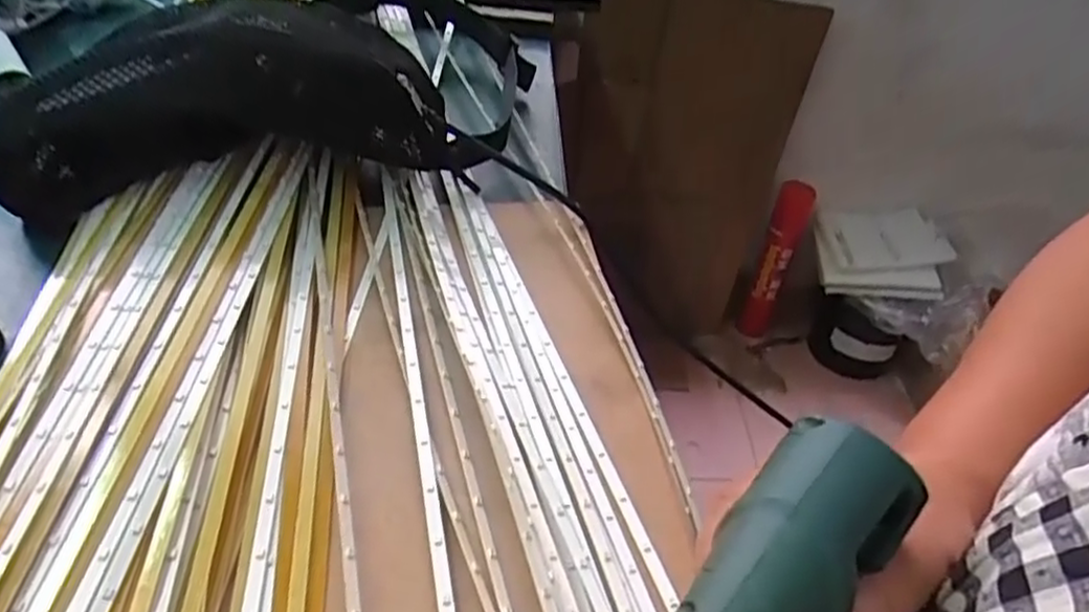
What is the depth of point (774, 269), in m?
1.202
